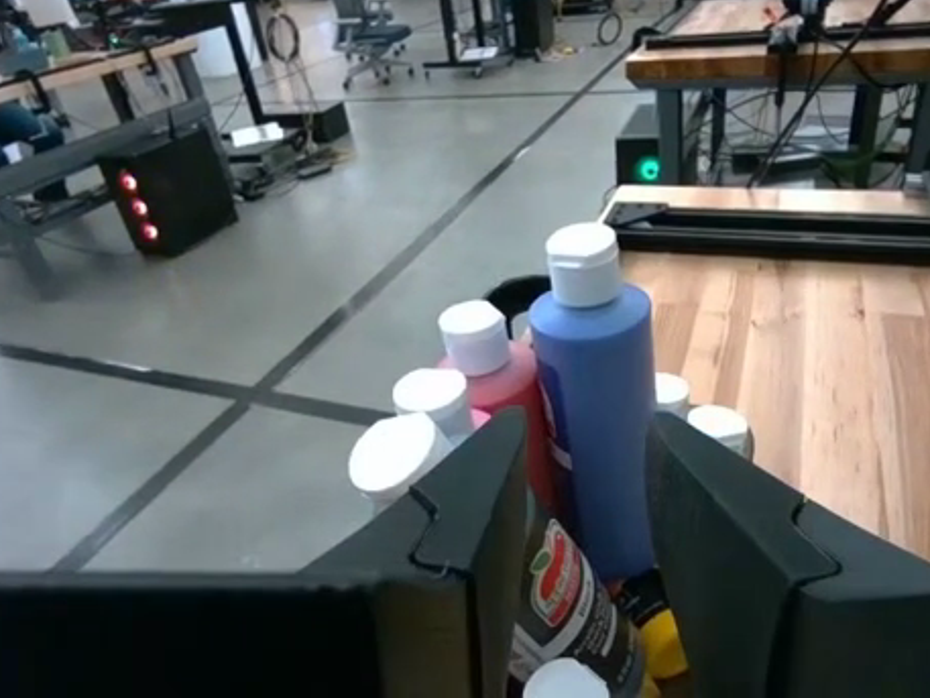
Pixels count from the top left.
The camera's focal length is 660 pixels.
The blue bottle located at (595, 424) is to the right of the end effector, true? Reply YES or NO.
YES

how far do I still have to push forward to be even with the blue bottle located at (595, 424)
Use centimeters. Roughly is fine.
Roughly 14 centimeters.

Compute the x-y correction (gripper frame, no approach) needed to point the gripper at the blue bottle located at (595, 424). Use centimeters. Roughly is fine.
2 centimeters to the right, 7 centimeters down.

